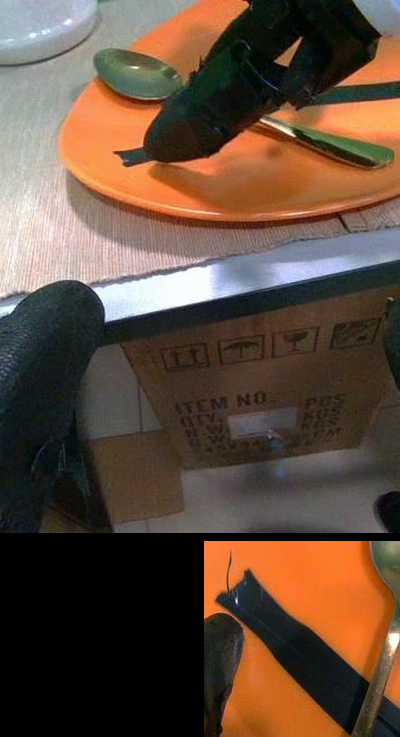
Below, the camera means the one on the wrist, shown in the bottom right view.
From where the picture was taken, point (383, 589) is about 0.105 m away.
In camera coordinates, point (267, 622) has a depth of 0.112 m.
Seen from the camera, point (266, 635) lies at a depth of 0.111 m.
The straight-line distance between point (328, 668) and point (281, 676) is 0.016 m.
